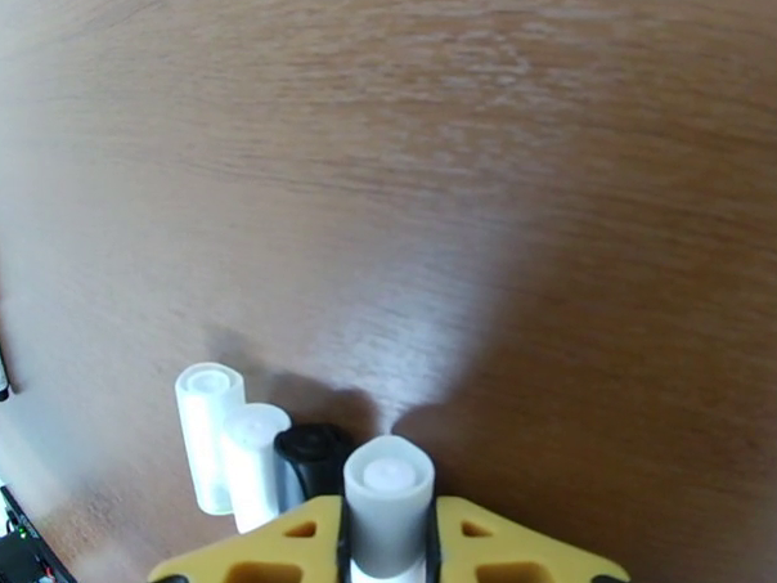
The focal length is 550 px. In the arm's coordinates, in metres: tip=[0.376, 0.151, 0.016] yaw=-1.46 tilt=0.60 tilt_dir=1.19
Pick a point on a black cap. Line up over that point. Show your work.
Black cap: at (313, 449)
Where the gripper would land: (417, 507)
Gap right in the picture ≈ -0.019 m
Gap up in the picture ≈ 0.010 m
Picture right, in the arm's axes = (cos(yaw), sin(yaw)) = (cos(-1.46), sin(-1.46)) = (0.111, -0.994)
Picture up, in the arm's axes = (-sin(yaw), cos(yaw)) = (0.994, 0.111)
Move = gap right × picture right + gap up × picture up = -0.019 × (0.111, -0.994) + 0.010 × (0.994, 0.111) = (0.008, 0.020) m
Goal = tip + move = (0.376, 0.151) + (0.008, 0.020) = (0.384, 0.171) m
Distance to move = √(0.008² + 0.020²) = 0.022 m
Lined up before the move (within 0.02 m)? 0.022 ≥ 0.02, so no
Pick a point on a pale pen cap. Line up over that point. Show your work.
Pale pen cap: at (386, 478)
Where the gripper would land: (417, 507)
Gap right in the picture ≈ -0.001 m
Gap up in the picture ≈ 0.013 m
Picture right, in the arm's axes = (cos(yaw), sin(yaw)) = (cos(-1.46), sin(-1.46)) = (0.111, -0.994)
Picture up, in the arm's axes = (-sin(yaw), cos(yaw)) = (0.994, 0.111)
Move = gap right × picture right + gap up × picture up = -0.001 × (0.111, -0.994) + 0.013 × (0.994, 0.111) = (0.013, 0.002) m
Goal = tip + move = (0.376, 0.151) + (0.013, 0.002) = (0.389, 0.153) m
Distance to move = √(0.013² + 0.002²) = 0.013 m
Lined up before the move (within 0.02 m)? 0.013 < 0.02, so yes
